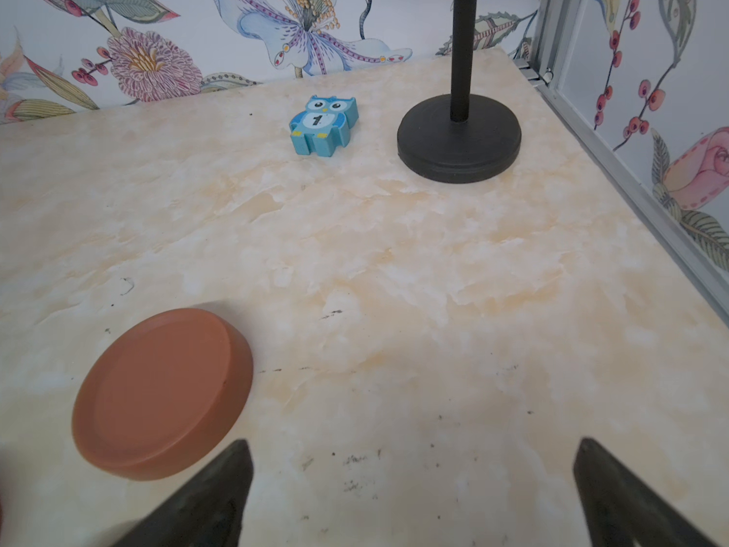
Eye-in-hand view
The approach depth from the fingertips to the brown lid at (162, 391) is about 6.5 centimeters.
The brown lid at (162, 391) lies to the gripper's left.
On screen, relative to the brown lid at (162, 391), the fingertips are lower.
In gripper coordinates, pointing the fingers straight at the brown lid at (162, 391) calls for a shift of 13.3 centimeters to the left and 4.0 centimeters down.
